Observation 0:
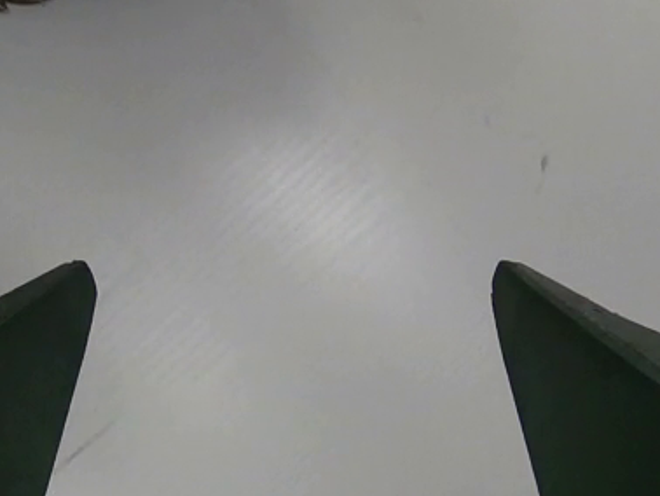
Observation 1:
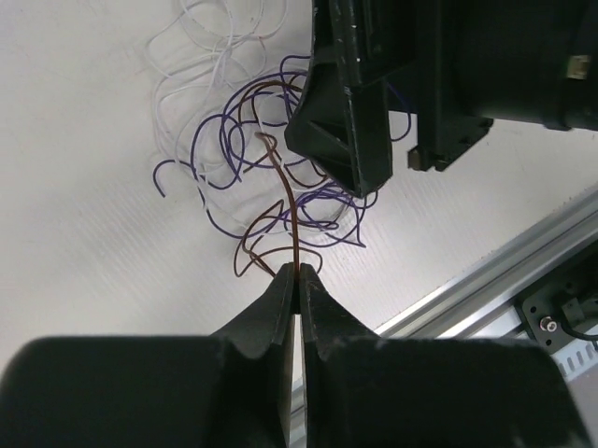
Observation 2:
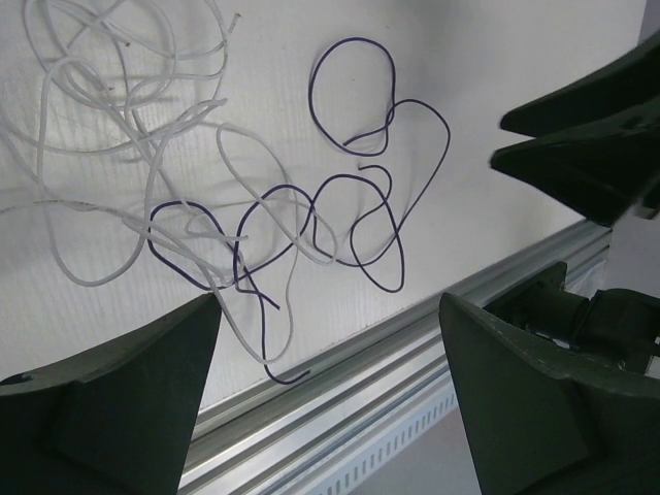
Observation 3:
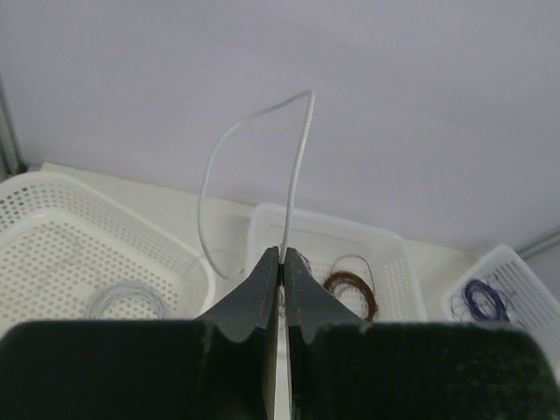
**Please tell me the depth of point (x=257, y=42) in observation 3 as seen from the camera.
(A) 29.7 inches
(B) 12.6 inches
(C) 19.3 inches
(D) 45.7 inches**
C

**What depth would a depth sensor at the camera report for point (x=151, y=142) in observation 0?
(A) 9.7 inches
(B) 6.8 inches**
A

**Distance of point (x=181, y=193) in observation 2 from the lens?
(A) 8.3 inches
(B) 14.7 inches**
A

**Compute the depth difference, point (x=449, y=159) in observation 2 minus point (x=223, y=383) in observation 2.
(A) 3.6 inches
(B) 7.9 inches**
A

